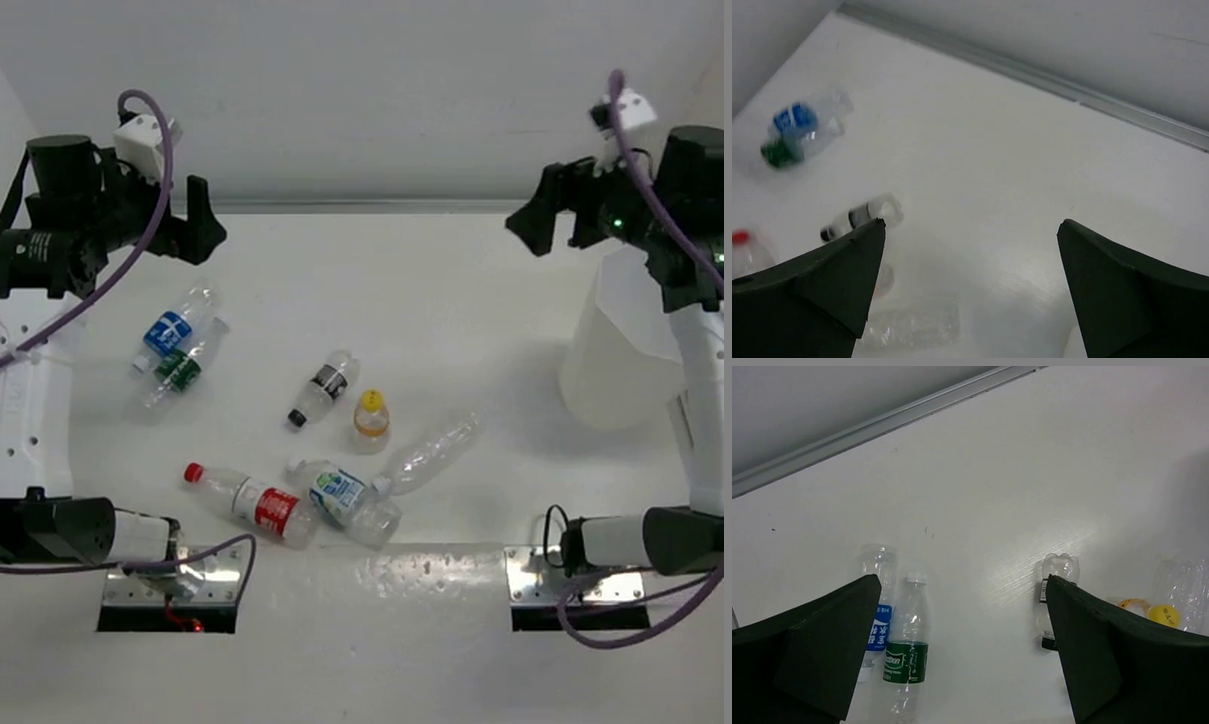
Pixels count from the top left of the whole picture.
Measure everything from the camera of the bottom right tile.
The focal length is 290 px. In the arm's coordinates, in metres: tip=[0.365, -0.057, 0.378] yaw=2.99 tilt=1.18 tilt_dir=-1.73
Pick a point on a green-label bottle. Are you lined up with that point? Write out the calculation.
Green-label bottle: pixel (906, 653)
Spot straight below the gripper: (967, 621)
Gap right in the picture ≈ -0.090 m
Gap up in the picture ≈ -0.048 m
Picture right, in the arm's axes = (cos(yaw), sin(yaw)) = (cos(2.99), sin(2.99)) = (-0.989, 0.151)
Picture up, in the arm's axes = (-sin(yaw), cos(yaw)) = (-0.151, -0.989)
Move = gap right × picture right + gap up × picture up = -0.090 × (-0.989, 0.151) + (-0.048) × (-0.151, -0.989) = (0.096, 0.034) m
Target = tip + move = (0.365, -0.057) + (0.096, 0.034) = (0.461, -0.023) m
Distance to move = √(0.096² + 0.034²) = 0.102 m
Lined up (within 0.02 m)? 0.102 ≥ 0.02, so no
